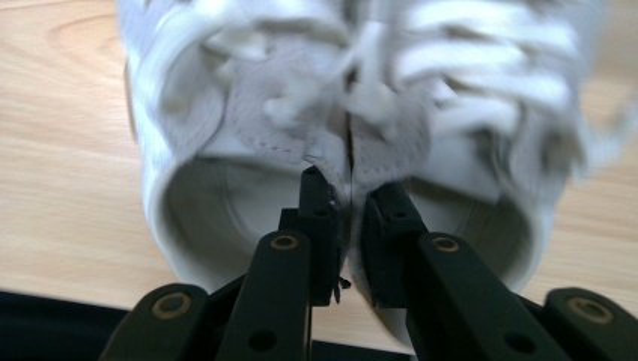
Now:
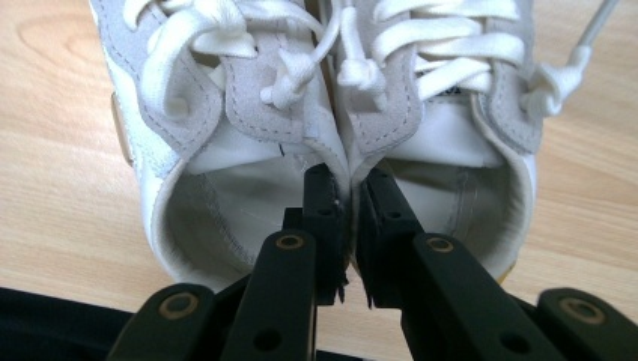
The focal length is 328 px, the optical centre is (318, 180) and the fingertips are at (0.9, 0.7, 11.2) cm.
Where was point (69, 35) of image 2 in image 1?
[106, 38]
